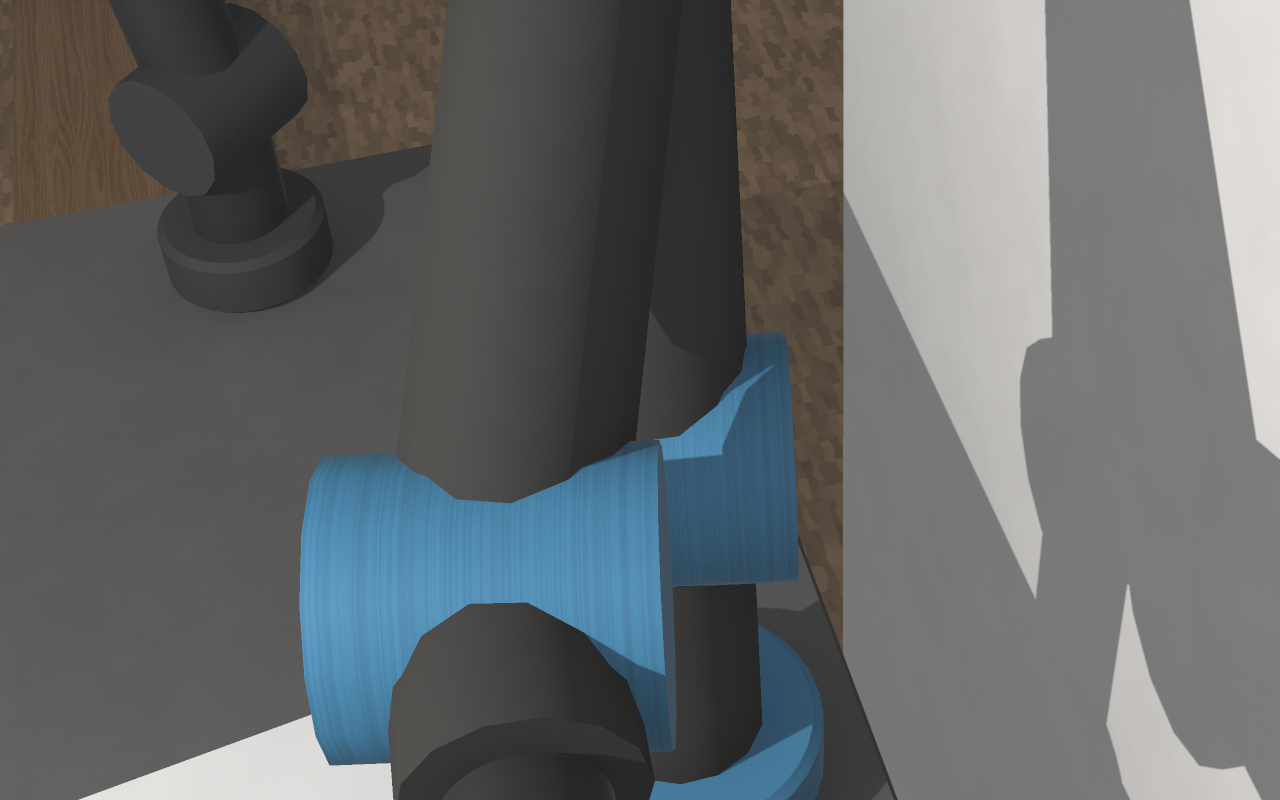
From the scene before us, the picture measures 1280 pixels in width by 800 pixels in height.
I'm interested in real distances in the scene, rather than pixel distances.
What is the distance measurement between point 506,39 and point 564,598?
6.16 inches

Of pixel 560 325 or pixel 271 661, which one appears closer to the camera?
pixel 560 325

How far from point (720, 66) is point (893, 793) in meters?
0.34

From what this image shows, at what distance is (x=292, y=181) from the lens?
1.12 meters

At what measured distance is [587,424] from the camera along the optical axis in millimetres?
577

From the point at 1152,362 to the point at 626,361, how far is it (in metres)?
0.31

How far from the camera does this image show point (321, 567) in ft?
1.84

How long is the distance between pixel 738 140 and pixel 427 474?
174.0cm

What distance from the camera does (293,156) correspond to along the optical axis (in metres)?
2.32

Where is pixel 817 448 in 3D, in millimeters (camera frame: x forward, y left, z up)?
(1945, -166, -45)

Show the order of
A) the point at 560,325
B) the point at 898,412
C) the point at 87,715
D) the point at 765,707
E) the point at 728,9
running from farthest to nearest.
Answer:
1. the point at 898,412
2. the point at 87,715
3. the point at 765,707
4. the point at 728,9
5. the point at 560,325

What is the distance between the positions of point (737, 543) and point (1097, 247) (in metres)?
0.24

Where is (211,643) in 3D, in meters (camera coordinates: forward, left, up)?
(0.939, 0.194, -0.110)

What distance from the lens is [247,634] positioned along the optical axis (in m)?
0.94

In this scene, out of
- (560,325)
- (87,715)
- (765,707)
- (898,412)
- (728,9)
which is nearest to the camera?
(560,325)

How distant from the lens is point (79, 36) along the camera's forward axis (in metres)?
2.16

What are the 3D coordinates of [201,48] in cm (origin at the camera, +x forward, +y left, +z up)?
(100.8, 21.3, 17.0)

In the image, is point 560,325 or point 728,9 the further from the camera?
point 728,9

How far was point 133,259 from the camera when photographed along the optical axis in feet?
3.72

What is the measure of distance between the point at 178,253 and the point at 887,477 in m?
0.49

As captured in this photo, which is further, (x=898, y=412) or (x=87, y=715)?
(x=898, y=412)

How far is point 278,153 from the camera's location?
2.32 meters

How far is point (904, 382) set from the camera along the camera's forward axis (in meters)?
1.24
